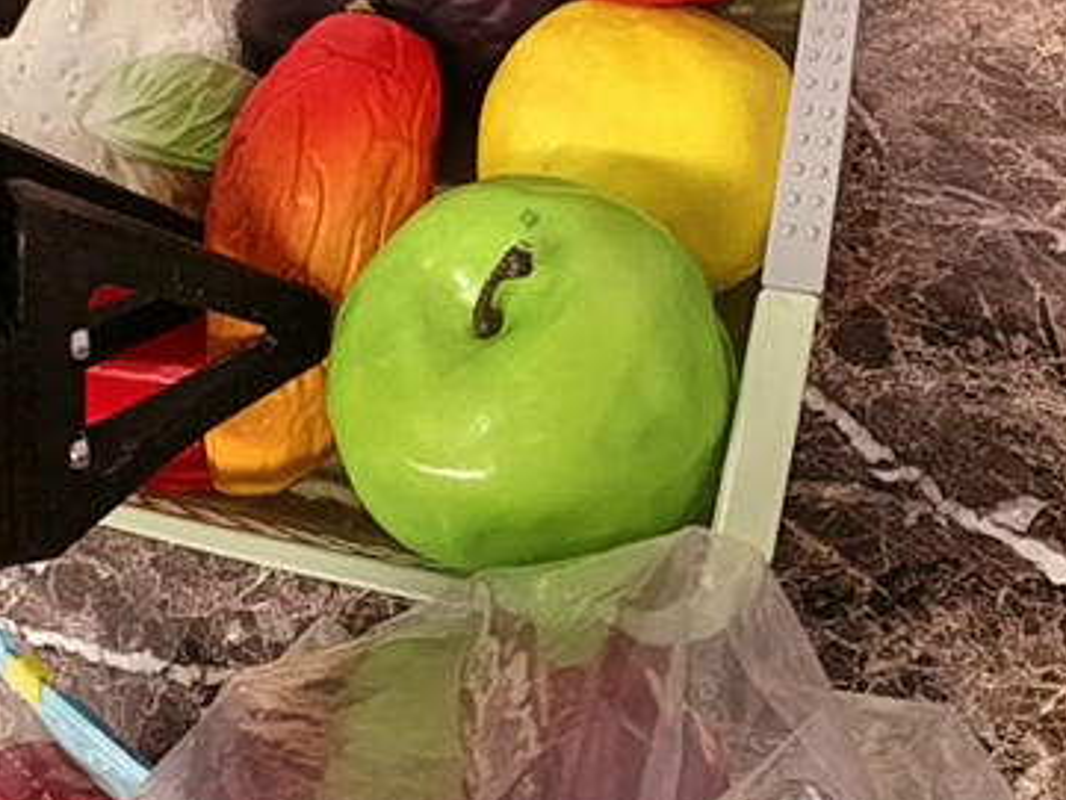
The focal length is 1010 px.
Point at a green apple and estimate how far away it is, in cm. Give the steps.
Pixel: (533, 355)
Edges: (332, 415), (720, 325)
Apparent size = √((720 − 332)² + (415 − 325)²) = 398 px
Actual size ≈ 6.9 cm
Depth = focal length × actual size / apparent size = 1010 × 6.9 / 398 = 17.5 cm
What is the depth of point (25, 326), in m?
0.142
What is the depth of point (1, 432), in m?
0.144
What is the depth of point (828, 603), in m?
0.244
